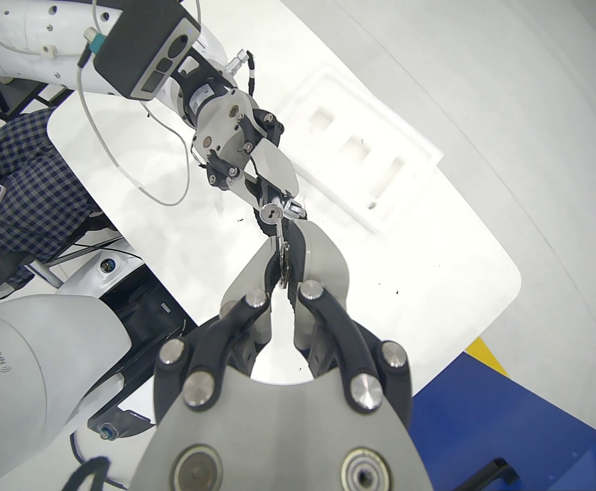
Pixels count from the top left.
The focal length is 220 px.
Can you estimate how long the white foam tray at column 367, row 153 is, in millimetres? About 325 millimetres, I think.
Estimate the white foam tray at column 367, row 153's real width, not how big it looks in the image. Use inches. It's about 8.6 inches across.
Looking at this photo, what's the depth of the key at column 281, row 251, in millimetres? The camera is 115 millimetres from the key at column 281, row 251.
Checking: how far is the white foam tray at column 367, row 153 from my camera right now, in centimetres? Somewhere near 44.2 centimetres.
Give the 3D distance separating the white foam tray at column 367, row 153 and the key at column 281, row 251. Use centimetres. 40.5 centimetres or so.
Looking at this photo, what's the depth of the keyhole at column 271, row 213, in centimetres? 18.1 centimetres.
